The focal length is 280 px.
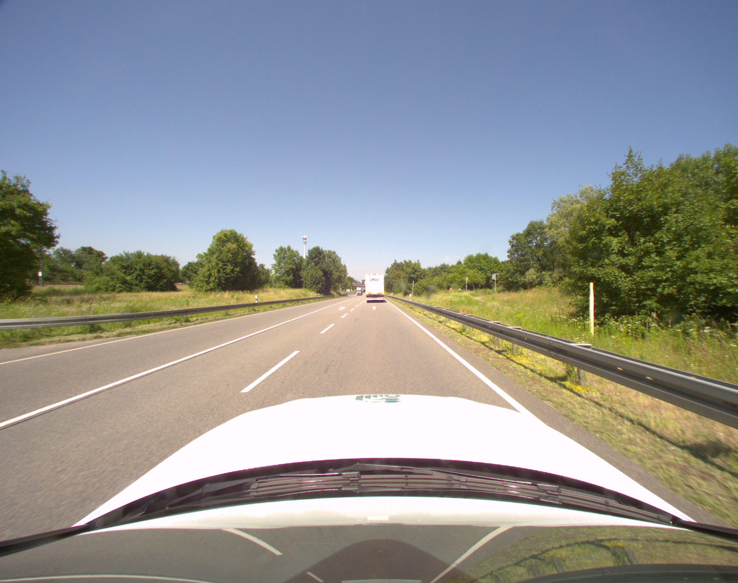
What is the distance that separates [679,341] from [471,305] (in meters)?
16.0

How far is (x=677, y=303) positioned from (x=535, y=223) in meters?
38.2

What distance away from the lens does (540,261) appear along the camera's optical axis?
4170cm

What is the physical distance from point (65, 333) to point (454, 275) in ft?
159

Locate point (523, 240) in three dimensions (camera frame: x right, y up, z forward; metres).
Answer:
(22.71, 7.44, 41.92)

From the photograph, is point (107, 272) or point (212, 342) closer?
point (212, 342)

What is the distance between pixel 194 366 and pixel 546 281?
4127 cm

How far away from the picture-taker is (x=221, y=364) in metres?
5.89

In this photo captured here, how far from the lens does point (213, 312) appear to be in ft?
63.4

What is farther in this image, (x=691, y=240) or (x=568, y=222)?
(x=568, y=222)

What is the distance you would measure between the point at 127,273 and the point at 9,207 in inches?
2072

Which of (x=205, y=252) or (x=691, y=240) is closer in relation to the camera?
(x=691, y=240)

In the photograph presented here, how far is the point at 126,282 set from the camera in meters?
58.1

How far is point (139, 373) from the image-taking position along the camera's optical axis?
522cm

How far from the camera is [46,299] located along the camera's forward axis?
19.6m

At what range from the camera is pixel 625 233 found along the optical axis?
33.0 ft

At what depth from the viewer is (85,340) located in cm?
907

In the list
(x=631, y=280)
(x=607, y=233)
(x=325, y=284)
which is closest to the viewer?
(x=631, y=280)

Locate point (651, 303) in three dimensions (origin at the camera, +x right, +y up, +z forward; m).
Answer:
(8.03, -0.38, 8.01)

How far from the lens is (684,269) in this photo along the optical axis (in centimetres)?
754

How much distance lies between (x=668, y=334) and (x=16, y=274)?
33.7 m

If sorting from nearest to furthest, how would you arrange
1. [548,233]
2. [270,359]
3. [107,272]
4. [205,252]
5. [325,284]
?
[270,359] < [548,233] < [205,252] < [107,272] < [325,284]

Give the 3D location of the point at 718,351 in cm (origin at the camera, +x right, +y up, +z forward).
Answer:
(602, -107, 483)
